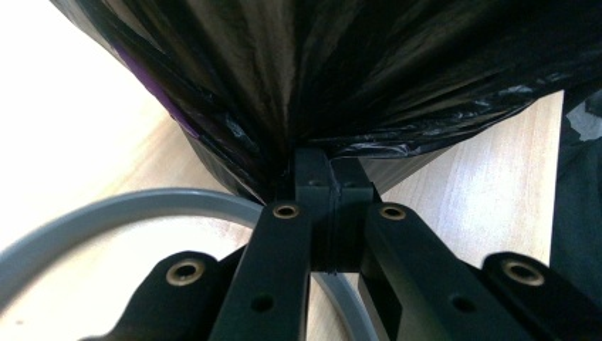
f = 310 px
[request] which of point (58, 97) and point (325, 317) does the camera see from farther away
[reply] Point (58, 97)
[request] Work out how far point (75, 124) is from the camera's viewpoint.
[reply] 0.229 meters
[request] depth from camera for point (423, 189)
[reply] 0.241 meters
